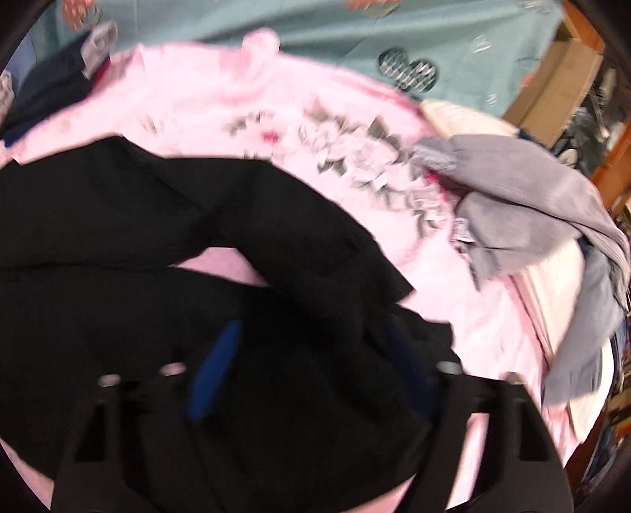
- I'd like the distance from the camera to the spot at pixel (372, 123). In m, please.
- 0.295 metres.
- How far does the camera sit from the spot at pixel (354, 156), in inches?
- 10.1 inches.
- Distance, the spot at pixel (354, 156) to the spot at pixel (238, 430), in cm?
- 27.2 centimetres.
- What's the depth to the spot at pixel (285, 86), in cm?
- 25.7 centimetres.
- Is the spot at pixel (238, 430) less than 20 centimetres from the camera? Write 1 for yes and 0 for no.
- 1
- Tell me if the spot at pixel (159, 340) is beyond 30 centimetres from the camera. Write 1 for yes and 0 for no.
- 0
